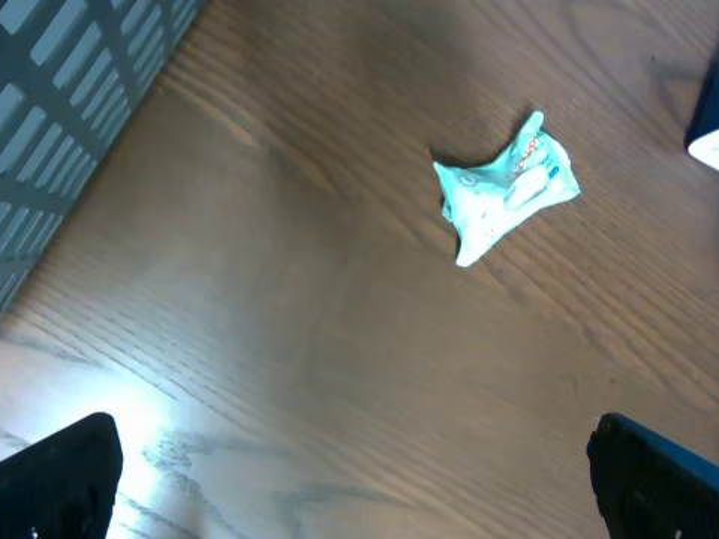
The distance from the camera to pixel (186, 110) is 0.339 meters.
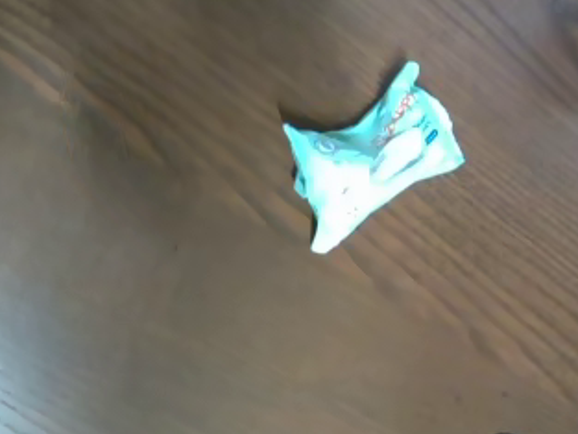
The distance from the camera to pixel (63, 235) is 0.334 meters.
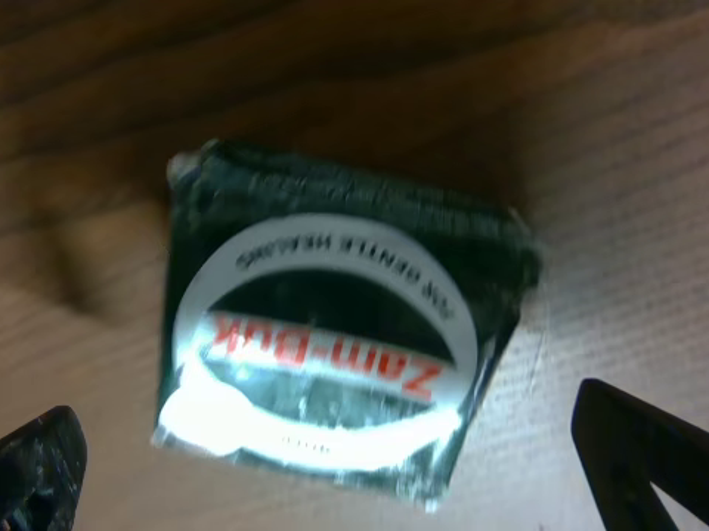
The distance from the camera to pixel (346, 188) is 0.080 meters.
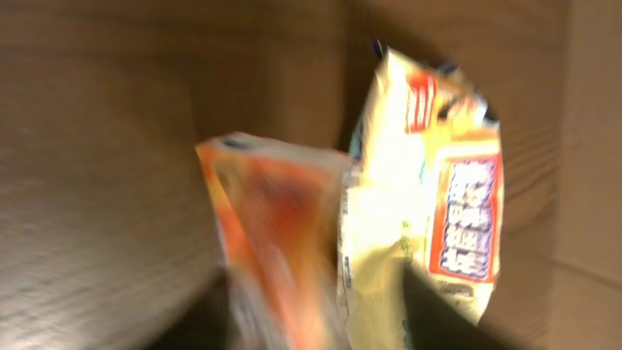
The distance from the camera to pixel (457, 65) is 0.255 meters.
